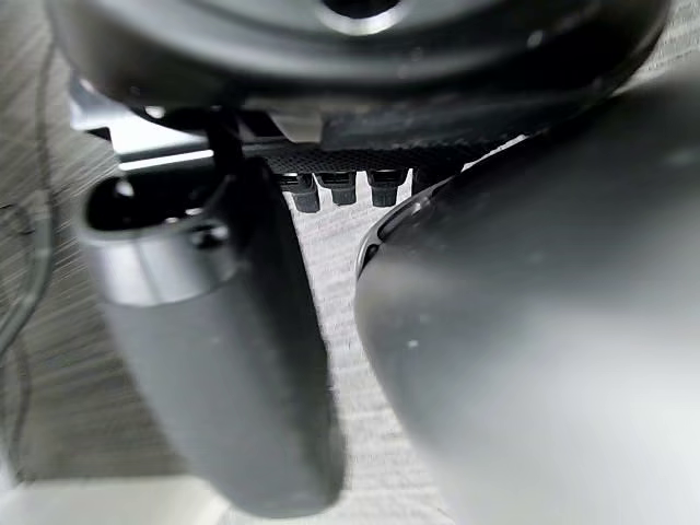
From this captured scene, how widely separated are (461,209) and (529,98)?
2.2 centimetres

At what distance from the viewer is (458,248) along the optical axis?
0.203ft

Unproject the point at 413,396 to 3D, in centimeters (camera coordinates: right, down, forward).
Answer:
(1.1, 2.5, 6.4)

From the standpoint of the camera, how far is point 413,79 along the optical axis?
0.046 meters

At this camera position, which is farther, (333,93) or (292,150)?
(292,150)

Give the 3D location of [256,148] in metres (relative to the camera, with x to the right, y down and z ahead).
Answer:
(-0.024, -0.028, 0.080)

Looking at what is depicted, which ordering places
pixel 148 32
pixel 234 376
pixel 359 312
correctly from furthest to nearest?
pixel 359 312 → pixel 234 376 → pixel 148 32

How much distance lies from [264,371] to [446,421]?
0.035m

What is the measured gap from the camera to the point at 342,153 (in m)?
0.086

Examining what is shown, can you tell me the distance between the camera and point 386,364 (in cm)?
7.2

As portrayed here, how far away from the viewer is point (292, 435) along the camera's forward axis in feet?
0.237

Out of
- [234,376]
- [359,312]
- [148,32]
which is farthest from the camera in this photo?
[359,312]

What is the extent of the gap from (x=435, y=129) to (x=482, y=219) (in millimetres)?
18

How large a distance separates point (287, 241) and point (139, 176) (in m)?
0.027

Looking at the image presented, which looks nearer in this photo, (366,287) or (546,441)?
(546,441)

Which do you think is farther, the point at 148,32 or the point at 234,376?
the point at 234,376

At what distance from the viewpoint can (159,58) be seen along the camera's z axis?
4.4 cm

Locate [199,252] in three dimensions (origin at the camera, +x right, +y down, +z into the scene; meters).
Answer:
(-0.024, -0.002, 0.050)

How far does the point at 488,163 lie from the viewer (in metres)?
0.071

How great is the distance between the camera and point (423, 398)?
0.203 ft

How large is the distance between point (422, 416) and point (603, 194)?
48 millimetres

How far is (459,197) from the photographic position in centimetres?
6.9

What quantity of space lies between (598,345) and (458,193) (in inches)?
1.57
